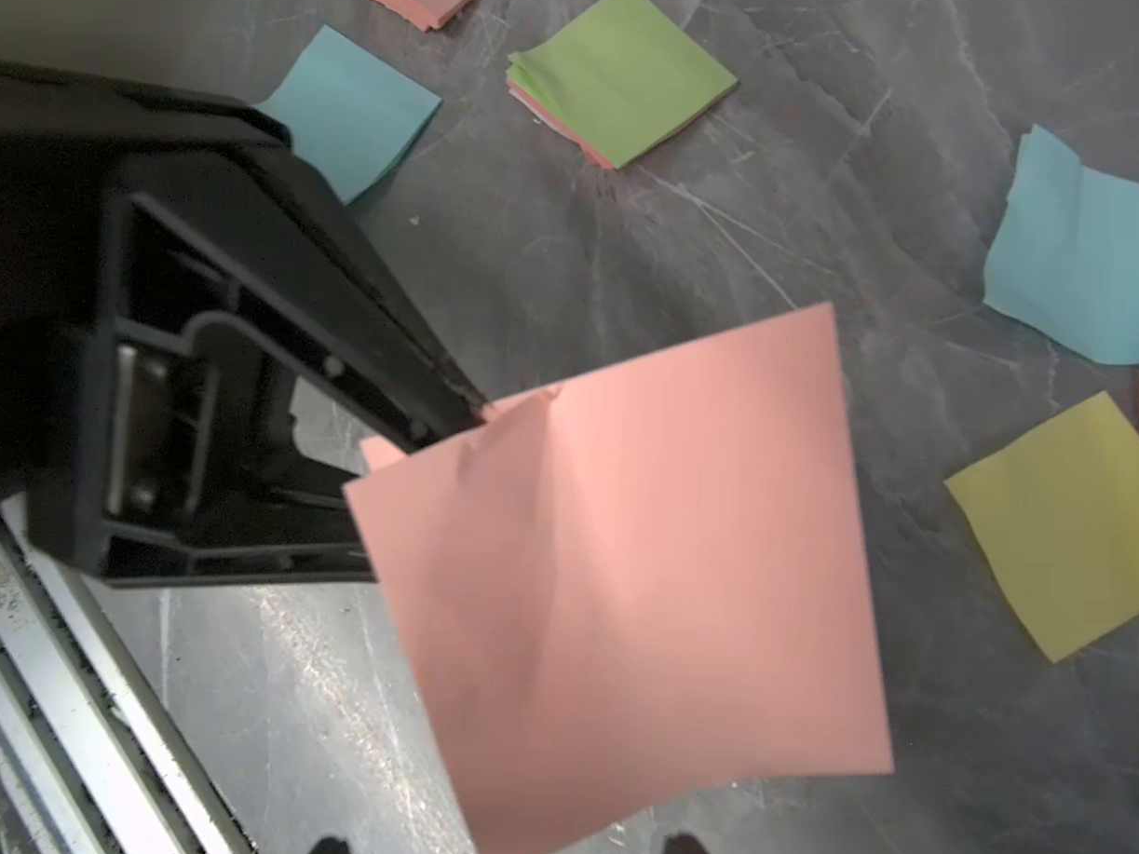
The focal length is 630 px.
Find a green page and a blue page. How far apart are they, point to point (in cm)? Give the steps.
Green page: pixel (622, 77), depth ≈ 29.1 cm
Blue page: pixel (1088, 248), depth ≈ 25.8 cm
Offset in the image plane ≈ 20.5 cm
Depth offset = 29.1 - 25.8 = 3.3 cm
Straight-line distance = sqrt(offset in the image plane^2 + depth offset^2) = sqrt(20.5^2 + 3.3^2) = 20.8 cm
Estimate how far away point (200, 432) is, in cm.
10.2
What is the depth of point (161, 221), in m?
0.080
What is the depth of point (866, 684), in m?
0.101
